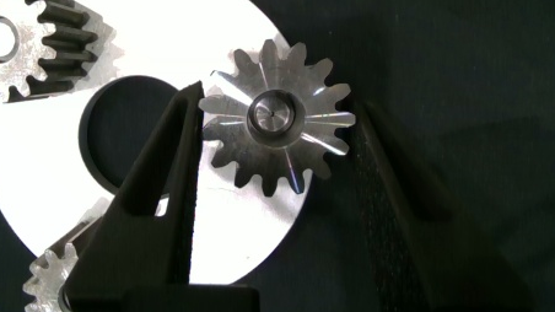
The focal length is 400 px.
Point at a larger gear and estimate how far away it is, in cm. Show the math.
Position in the image: (278, 118)
Endpoints: (270, 41), (283, 177)
Apparent span = sqrt((283 - 270)^2 + (177 - 41)^2) = 137 px
Actual span: about 4.1 cm
Depth = focal length * actual span / apparent span = 400 * 4.1 / 137 = 12.0 cm
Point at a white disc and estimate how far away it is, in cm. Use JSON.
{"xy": [182, 19], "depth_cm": 15.3}
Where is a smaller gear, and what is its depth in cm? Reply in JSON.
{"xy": [50, 268], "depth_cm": 13.8}
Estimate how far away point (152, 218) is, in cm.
7.6
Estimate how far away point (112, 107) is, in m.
0.16
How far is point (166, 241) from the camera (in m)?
0.07
